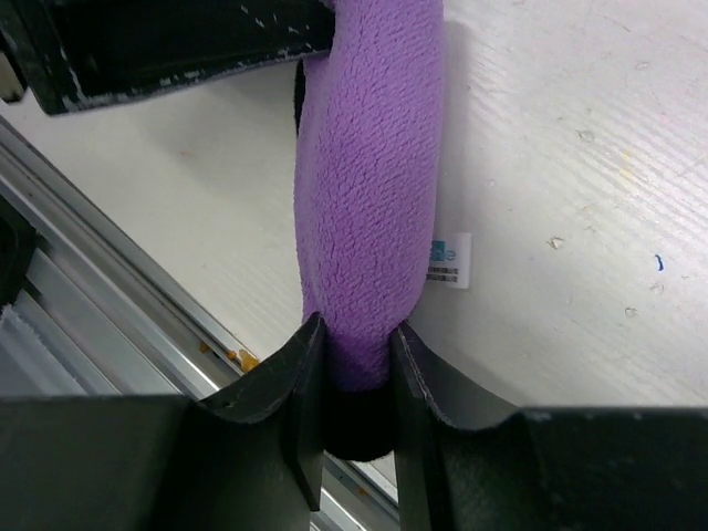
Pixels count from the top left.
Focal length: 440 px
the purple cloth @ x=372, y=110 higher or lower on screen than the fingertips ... higher
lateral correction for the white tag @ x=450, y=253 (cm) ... 3 right
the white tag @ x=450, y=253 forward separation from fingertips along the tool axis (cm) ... 3
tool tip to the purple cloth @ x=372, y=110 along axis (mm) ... 34
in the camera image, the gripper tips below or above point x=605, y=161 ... below
